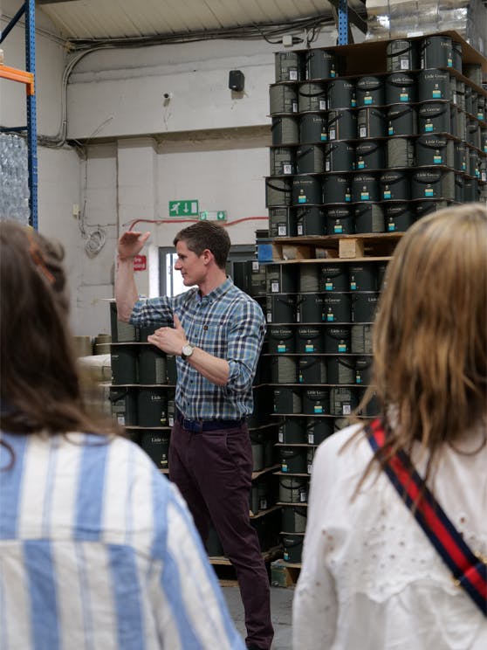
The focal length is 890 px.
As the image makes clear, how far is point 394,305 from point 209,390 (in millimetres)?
3028

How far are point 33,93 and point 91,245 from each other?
643 centimetres

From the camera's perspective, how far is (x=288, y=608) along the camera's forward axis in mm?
5707

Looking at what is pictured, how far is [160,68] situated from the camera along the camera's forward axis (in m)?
11.8

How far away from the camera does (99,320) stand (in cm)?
1220

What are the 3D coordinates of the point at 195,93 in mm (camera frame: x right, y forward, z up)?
(-628, 11531, 3005)

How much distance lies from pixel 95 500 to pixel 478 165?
590 cm

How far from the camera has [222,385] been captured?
438cm

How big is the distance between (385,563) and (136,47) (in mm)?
11306

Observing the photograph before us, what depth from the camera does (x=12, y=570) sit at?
1.31 meters

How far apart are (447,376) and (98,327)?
1099 centimetres

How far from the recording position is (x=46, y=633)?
1322 mm

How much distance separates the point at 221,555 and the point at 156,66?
756 centimetres

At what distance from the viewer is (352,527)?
1.50 meters

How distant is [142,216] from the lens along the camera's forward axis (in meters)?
12.0

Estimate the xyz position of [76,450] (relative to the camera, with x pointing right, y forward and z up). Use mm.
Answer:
(-250, 1331, -188)

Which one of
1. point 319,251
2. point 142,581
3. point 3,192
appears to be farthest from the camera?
point 319,251

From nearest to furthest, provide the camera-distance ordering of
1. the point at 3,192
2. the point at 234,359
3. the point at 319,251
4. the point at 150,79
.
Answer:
the point at 234,359 → the point at 3,192 → the point at 319,251 → the point at 150,79

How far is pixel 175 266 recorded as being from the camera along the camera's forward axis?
476 centimetres

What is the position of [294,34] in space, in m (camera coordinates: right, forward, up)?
(0.64, 11.08, 3.62)

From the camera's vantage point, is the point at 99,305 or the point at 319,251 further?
the point at 99,305

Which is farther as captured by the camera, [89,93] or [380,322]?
[89,93]

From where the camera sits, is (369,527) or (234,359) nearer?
(369,527)
